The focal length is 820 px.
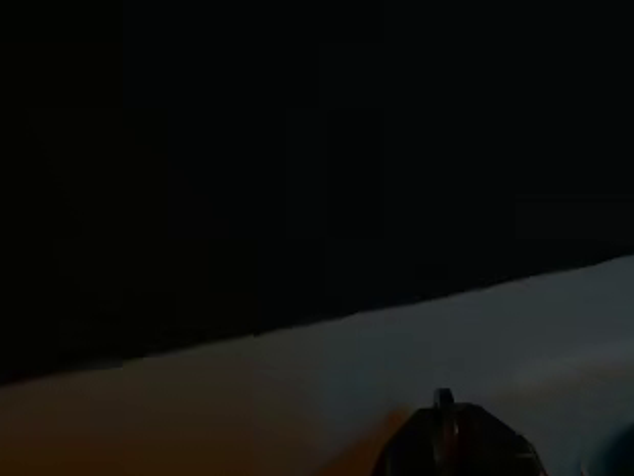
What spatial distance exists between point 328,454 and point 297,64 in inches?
2.61

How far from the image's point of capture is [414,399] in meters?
0.113

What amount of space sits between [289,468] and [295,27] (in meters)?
0.074

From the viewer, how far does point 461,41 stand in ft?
0.455

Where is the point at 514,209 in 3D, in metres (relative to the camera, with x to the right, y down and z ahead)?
(0.032, -0.004, 0.132)

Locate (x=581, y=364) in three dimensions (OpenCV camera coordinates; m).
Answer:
(0.037, 0.018, 0.112)

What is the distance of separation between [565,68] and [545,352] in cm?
5.0

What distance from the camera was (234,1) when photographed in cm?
14.5

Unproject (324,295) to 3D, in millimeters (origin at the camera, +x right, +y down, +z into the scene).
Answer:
(1, 9, 132)

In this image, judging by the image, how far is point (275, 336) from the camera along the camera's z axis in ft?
0.409

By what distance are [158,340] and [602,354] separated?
0.068 meters

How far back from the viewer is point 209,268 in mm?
135

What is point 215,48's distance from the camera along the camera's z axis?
0.472 ft

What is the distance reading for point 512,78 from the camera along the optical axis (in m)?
0.136

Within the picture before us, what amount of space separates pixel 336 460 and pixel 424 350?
20 mm

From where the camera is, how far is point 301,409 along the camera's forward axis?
0.368ft

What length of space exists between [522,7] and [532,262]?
43 mm

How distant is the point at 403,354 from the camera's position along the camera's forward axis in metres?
0.116
